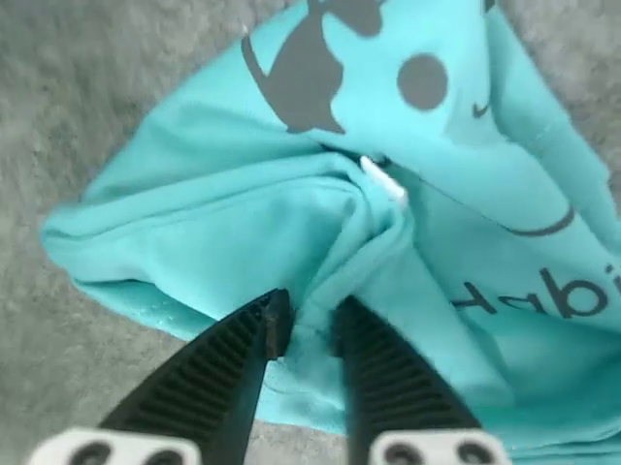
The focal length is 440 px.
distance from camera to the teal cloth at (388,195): 4.7 in
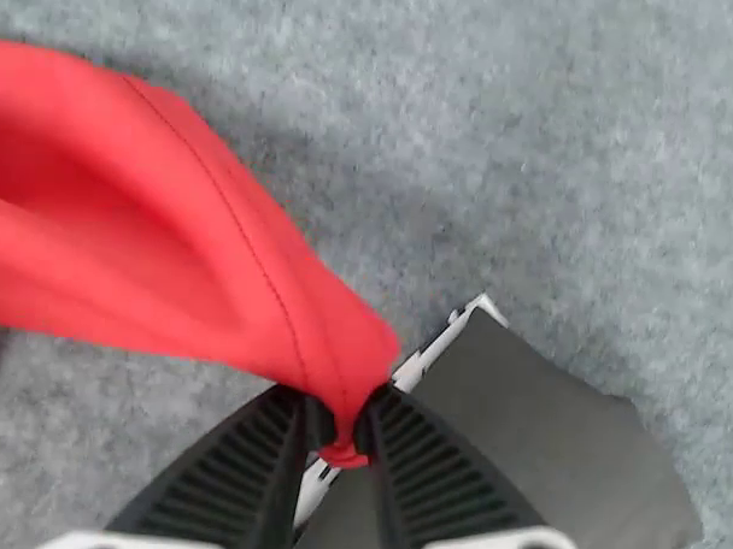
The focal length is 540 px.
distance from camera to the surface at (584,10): 10.1 in
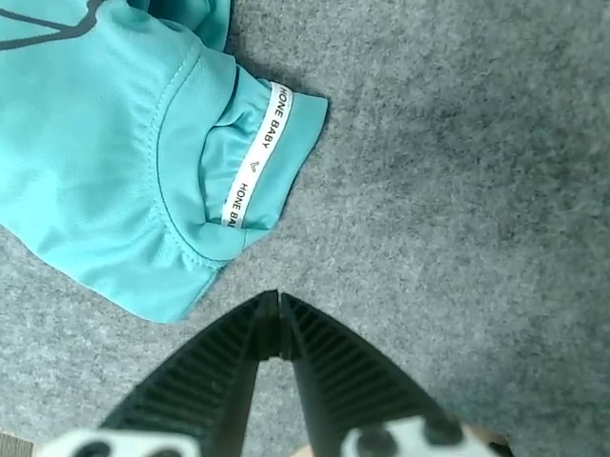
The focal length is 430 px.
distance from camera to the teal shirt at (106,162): 7.3 in
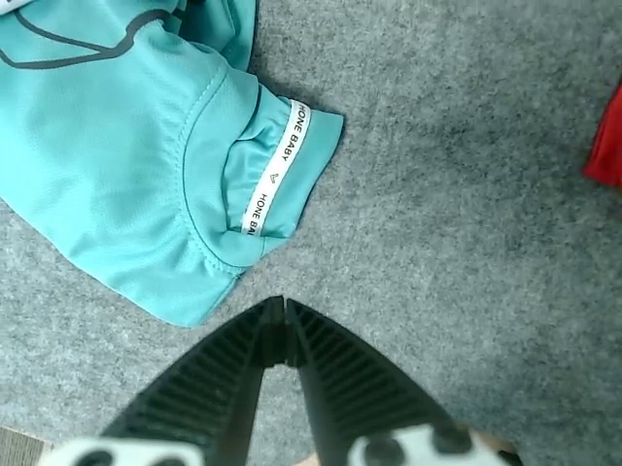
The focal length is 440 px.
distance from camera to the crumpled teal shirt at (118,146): 7.8 in
